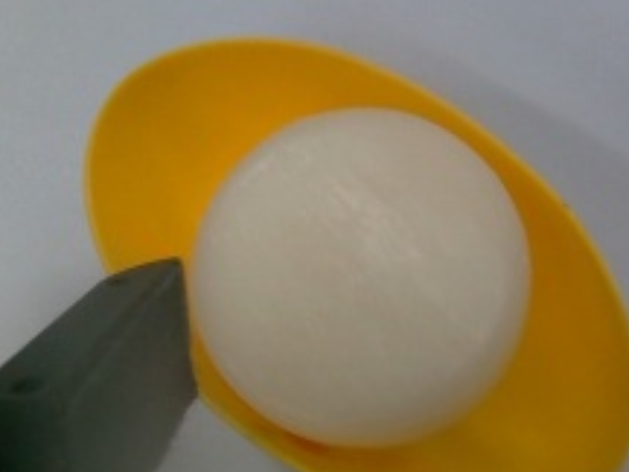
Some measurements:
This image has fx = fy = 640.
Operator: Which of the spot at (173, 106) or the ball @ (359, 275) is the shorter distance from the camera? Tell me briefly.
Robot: The ball @ (359, 275), by the look of it.
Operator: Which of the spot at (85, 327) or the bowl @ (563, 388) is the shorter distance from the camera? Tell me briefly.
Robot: The spot at (85, 327), by the look of it.
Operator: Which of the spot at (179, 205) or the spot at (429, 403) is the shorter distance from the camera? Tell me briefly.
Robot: The spot at (429, 403), by the look of it.
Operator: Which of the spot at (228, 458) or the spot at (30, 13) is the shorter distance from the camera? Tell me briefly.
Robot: The spot at (228, 458), by the look of it.
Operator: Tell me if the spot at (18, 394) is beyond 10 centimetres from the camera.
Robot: no
